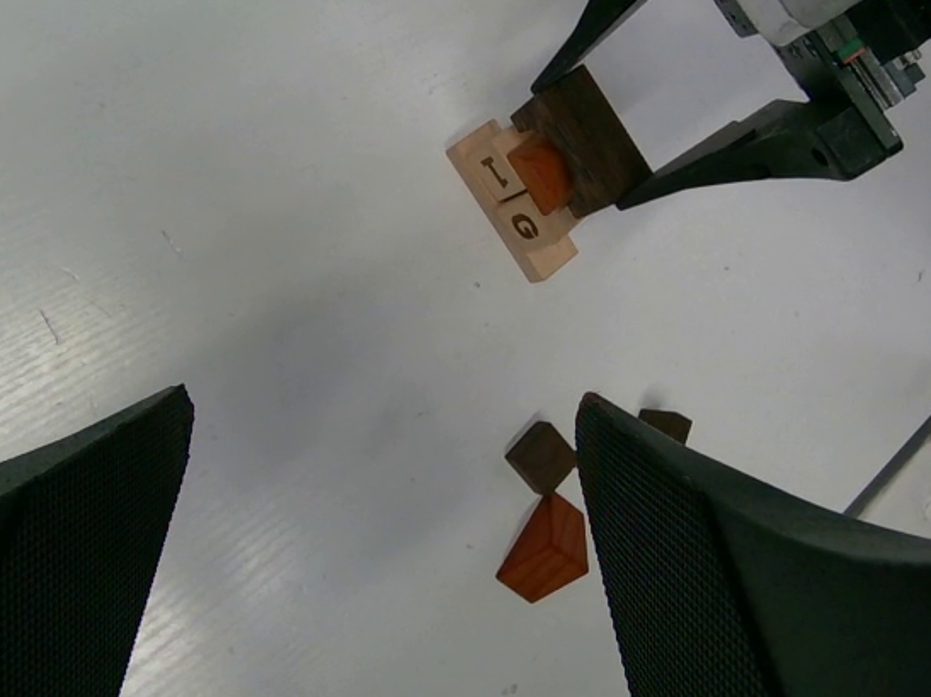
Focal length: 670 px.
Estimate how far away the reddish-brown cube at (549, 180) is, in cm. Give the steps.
Actual span ~ 3.7 cm
Endpoints: (524, 139), (564, 205)
Span in pixels = sqrt((564 - 524)**2 + (205 - 139)**2) = 77 px
Distance = focal length * actual span / span in pixels = 670 * 3.7 / 77 = 32.2 cm
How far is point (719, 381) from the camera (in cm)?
42.7
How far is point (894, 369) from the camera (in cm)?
48.7
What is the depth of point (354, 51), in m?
0.35
